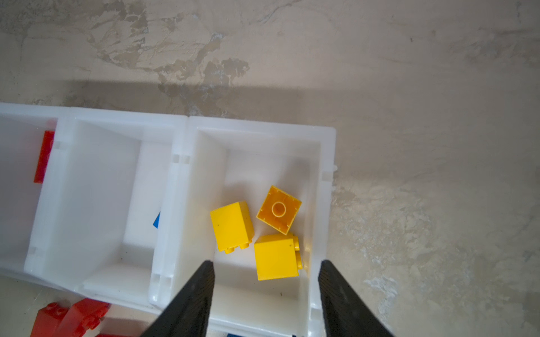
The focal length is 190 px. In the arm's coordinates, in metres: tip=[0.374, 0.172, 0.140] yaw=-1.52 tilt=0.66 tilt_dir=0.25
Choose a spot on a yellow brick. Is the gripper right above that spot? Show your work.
Yellow brick: at (280, 207)
Where the gripper would land: (279, 239)
Gap right in the picture ≈ 0.001 m
Gap up in the picture ≈ 0.028 m
Picture right, in the arm's axes = (cos(yaw), sin(yaw)) = (cos(-1.52), sin(-1.52)) = (0.051, -0.999)
Picture up, in the arm's axes = (-sin(yaw), cos(yaw)) = (0.999, 0.051)
Move = gap right · picture right + gap up · picture up = 0.001 · (0.051, -0.999) + 0.028 · (0.999, 0.051) = (0.028, 0.000) m
New position = tip + move = (0.374, 0.172) + (0.028, 0.000) = (0.402, 0.172) m
Length of the move = √(0.028² + 0.000²) = 0.028 m
Lined up (within 0.02 m)? 0.028 ≥ 0.02, so no
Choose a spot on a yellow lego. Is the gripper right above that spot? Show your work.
Yellow lego: at (231, 220)
Where the gripper would land: (279, 239)
Gap right in the picture ≈ -0.047 m
Gap up in the picture ≈ 0.016 m
Picture right, in the arm's axes = (cos(yaw), sin(yaw)) = (cos(-1.52), sin(-1.52)) = (0.051, -0.999)
Picture up, in the arm's axes = (-sin(yaw), cos(yaw)) = (0.999, 0.051)
Move = gap right · picture right + gap up · picture up = -0.047 · (0.051, -0.999) + 0.016 · (0.999, 0.051) = (0.014, 0.048) m
New position = tip + move = (0.374, 0.172) + (0.014, 0.048) = (0.388, 0.220) m
Length of the move = √(0.014² + 0.048²) = 0.050 m
Lined up (within 0.02 m)? 0.050 ≥ 0.02, so no
